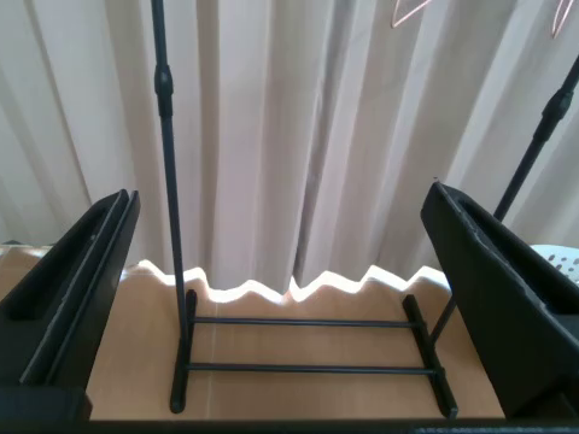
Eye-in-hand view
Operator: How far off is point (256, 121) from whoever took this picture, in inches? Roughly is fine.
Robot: Around 40 inches
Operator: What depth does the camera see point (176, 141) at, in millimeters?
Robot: Around 1028 millimeters
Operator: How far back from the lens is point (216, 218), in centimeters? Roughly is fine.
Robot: Around 116 centimeters
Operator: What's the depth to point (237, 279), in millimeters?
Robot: Around 1378 millimeters
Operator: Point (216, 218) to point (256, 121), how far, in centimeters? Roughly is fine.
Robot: Around 32 centimeters
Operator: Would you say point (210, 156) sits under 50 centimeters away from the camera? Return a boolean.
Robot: False
